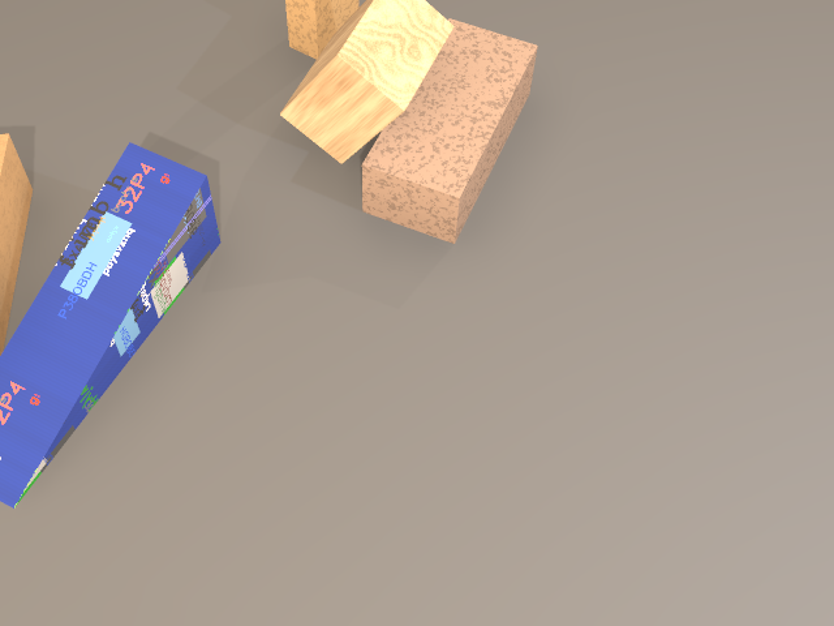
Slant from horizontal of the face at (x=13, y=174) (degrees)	90
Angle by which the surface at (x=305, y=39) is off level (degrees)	90
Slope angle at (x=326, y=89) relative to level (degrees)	90
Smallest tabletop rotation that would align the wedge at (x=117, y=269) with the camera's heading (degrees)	24
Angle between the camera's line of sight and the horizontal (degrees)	57
